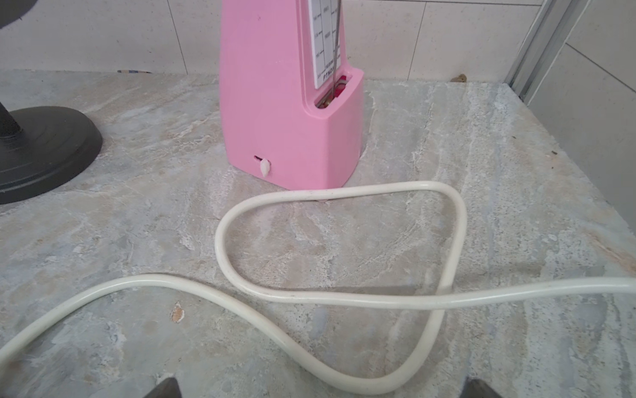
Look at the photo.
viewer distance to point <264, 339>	167 mm
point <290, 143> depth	242 mm
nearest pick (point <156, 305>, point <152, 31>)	point <156, 305>
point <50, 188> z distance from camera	260 mm
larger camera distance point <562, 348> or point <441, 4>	point <441, 4>
